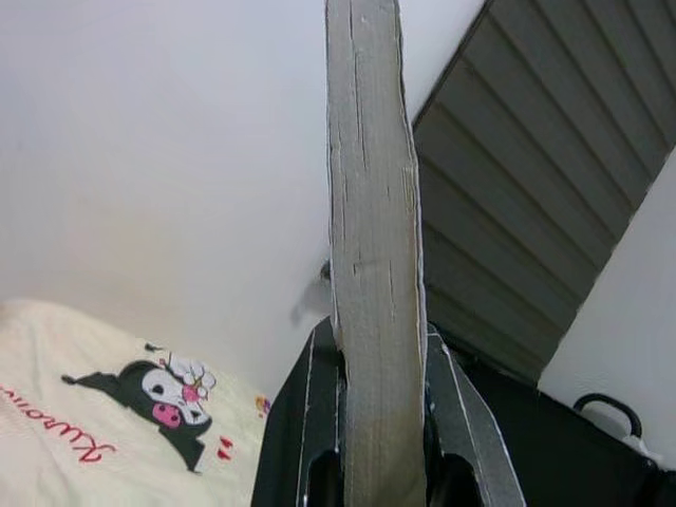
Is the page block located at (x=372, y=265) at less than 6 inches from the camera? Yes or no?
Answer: yes
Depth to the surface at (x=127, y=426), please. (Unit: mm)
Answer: 574 millimeters
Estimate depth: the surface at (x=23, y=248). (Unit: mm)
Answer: 798 millimeters
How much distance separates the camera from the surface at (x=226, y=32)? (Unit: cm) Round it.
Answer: 84 centimeters
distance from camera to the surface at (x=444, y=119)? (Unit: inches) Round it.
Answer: 41 inches
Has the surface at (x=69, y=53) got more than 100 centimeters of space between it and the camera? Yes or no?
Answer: no
